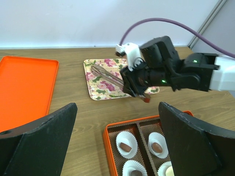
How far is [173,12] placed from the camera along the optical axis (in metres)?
0.73

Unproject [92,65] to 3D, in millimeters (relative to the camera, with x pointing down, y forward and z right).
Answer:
(-100, 615, -111)

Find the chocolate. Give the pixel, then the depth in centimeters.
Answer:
(125, 147), 42.3 centimeters

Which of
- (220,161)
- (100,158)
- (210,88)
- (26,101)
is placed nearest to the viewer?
(220,161)

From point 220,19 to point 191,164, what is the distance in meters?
0.98

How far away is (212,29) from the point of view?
0.83 metres

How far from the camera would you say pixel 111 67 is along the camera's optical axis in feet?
2.11

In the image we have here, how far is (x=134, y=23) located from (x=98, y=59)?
10.30 inches

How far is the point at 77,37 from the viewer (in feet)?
2.19

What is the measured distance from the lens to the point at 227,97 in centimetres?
70.3

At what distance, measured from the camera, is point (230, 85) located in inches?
10.79

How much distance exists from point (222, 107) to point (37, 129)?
784 millimetres

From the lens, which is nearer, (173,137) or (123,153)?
(173,137)

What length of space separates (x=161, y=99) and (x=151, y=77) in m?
0.25

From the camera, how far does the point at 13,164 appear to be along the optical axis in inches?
2.49

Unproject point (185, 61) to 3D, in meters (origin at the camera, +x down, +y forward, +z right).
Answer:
(-0.061, 0.318, 0.150)

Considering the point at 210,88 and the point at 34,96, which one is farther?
the point at 34,96

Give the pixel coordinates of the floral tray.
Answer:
(96,88)

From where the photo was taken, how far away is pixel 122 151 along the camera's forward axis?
1.383 ft
